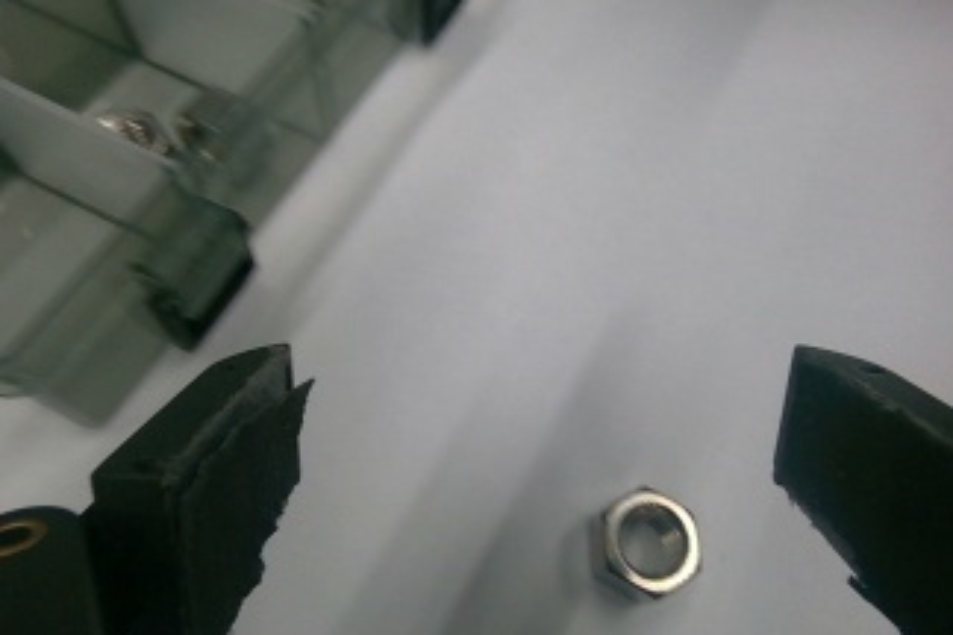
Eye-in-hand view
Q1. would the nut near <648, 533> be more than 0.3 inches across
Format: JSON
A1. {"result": true}

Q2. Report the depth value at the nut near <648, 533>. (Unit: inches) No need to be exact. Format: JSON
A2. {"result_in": 6}

